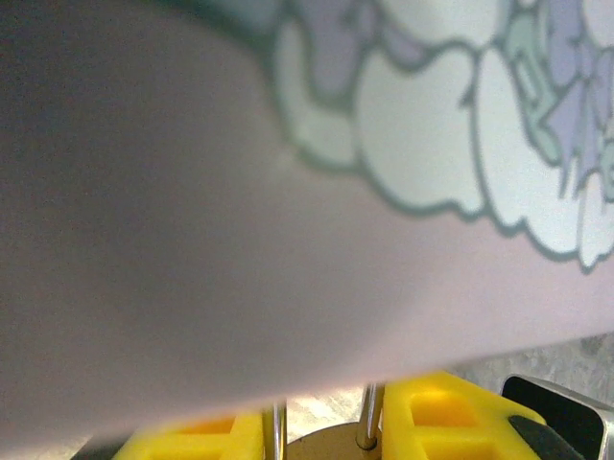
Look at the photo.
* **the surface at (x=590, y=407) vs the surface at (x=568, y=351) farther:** The surface at (x=568, y=351).
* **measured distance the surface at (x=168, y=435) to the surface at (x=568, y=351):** 14 inches.
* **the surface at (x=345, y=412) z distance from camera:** 5 inches.
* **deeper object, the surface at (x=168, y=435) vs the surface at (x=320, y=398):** The surface at (x=320, y=398).
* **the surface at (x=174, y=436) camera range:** 2 inches.
